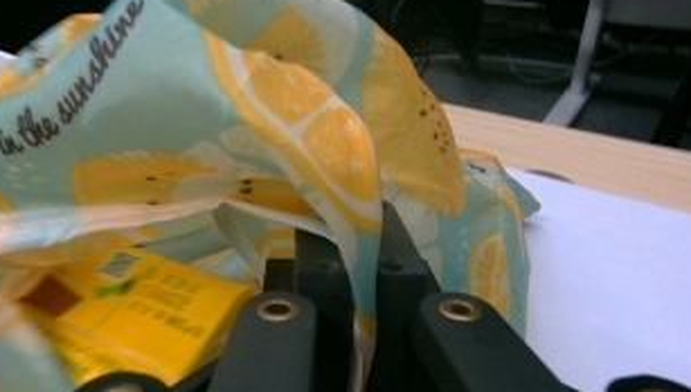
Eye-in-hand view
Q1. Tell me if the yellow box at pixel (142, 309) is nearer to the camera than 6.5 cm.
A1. No

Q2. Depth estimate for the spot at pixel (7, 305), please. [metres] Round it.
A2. 0.10 m

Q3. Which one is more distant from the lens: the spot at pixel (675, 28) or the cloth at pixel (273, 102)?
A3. The spot at pixel (675, 28)

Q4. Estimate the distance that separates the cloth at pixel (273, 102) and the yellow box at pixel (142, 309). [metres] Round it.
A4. 0.05 m

